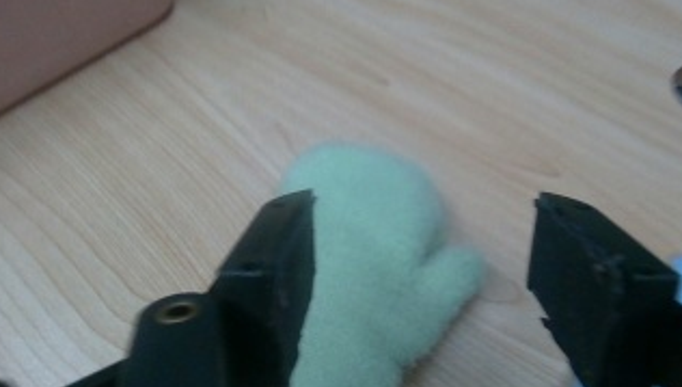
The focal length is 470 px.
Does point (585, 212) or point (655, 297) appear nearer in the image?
point (655, 297)

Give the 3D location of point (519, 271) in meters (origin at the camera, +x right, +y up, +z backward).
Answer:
(0.071, -0.031, -0.182)

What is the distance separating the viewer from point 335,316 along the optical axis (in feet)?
0.511

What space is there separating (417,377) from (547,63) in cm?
18.4

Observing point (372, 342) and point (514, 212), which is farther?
point (514, 212)

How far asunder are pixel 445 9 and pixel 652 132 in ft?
0.449

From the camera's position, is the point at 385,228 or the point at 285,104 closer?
the point at 385,228

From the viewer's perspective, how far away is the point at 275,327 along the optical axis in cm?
7.4

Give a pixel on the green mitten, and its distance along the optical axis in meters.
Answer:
(374, 273), 0.161 meters

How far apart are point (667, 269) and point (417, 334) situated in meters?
0.096

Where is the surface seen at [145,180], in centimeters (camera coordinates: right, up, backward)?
(-8.9, 0.6, -22.3)

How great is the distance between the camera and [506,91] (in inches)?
9.46

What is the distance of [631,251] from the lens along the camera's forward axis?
0.072 m

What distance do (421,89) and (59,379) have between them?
0.661 ft

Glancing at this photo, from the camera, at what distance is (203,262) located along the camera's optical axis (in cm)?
19.6

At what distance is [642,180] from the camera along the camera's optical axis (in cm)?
20.3

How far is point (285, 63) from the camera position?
0.864 feet

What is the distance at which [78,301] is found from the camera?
0.190 metres
